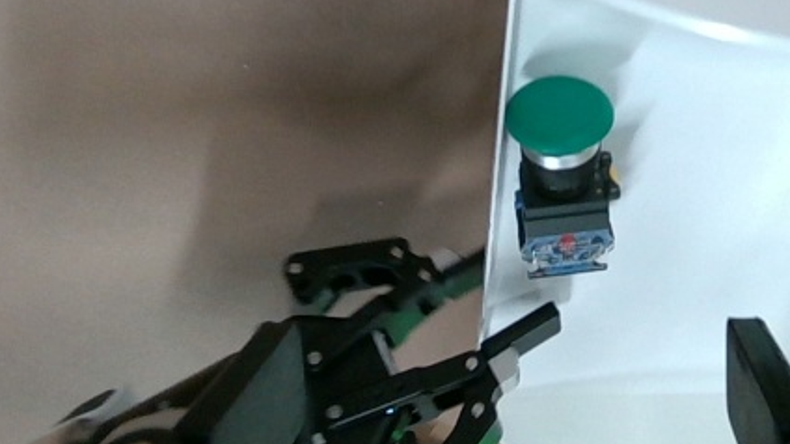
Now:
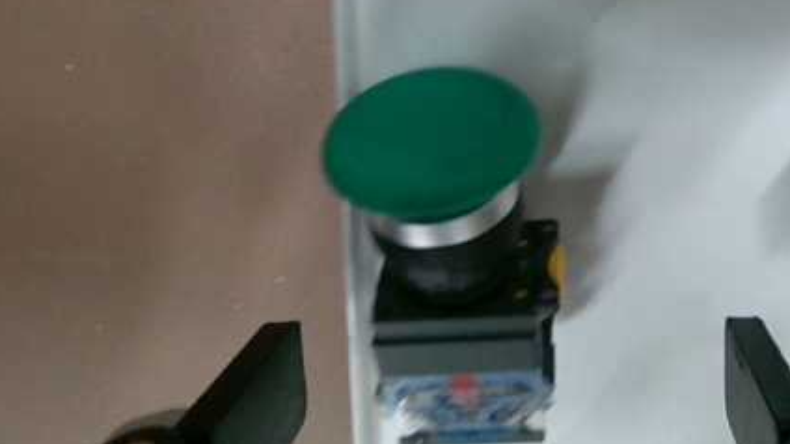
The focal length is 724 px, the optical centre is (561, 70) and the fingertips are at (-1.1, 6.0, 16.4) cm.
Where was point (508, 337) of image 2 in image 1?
[592, 212]
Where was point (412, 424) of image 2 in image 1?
[538, 264]
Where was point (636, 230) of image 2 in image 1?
[651, 154]
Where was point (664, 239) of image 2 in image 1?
[662, 157]
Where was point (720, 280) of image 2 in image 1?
[695, 181]
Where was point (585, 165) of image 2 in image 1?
[626, 120]
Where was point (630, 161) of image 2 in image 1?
[649, 118]
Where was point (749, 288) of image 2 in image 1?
[711, 185]
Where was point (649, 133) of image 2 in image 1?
[659, 104]
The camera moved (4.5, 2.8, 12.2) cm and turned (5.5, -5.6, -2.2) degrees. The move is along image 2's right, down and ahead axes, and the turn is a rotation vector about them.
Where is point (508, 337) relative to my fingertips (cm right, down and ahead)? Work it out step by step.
Match in image 1: (592, 212)
Lens distortion: small
Without the rotation = (592, 212) rotated by (-5.5, 5.6, 2.2) degrees = (658, 290)
Shift in x = 658 - 508 = 150 px
Pixels from centre = 658 - 561 = 97 px
Depth = (focal length * move right - pixels from centre * move ahead) / shift = (724 * 4.5 - 97 * 12.2) / 150 = (3258 - 1183.4) / 150 = 2074.6 / 150 = 13.8 cm
Right of the camera = (x - centre x) * depth / focal length = (508 - 561) * 13.8 / 724 = -1.0 cm
Down from the camera = (y - centre y) * depth / focal length = (337 - 70) * 13.8 / 724 = 5.1 cm
Offset = (right, down, depth) - fingertips = (-1.0, 5.1, 13.8) - (-1.1, 6.0, 16.4) = (0.1, -0.9, -2.6) cm
Between the fingers? maybe
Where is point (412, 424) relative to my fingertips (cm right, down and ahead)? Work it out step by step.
Match in image 1: (538, 264)
Lens distortion: small
Without the rotation = (538, 264) rotated by (-5.5, 5.6, 2.2) degrees = (600, 341)
Shift in x = 600 - 412 = 188 px
Pixels from centre = 600 - 561 = 39 px
Depth = (focal length * move right - pixels from centre * move ahead) / shift = (724 * 4.5 - 39 * 12.2) / 188 = (3258 - 475.8) / 188 = 2782.2 / 188 = 14.8 cm
Right of the camera = (x - centre x) * depth / focal length = (412 - 561) * 14.8 / 724 = -3.0 cm
Down from the camera = (y - centre y) * depth / focal length = (424 - 70) * 14.8 / 724 = 7.2 cm
Offset = (right, down, depth) - fingertips = (-3.0, 7.2, 14.8) - (-1.1, 6.0, 16.4) = (-1.9, 1.2, -1.6) cm
Between the fingers? maybe
